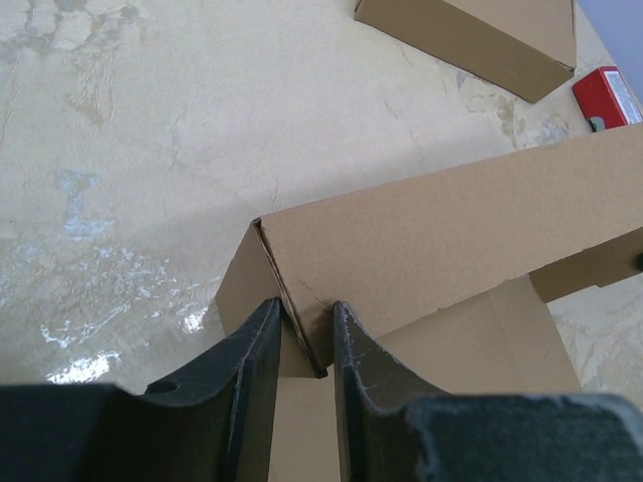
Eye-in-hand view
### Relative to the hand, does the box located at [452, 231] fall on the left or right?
right

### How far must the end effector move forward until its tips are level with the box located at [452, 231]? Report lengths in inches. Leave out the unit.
1.5

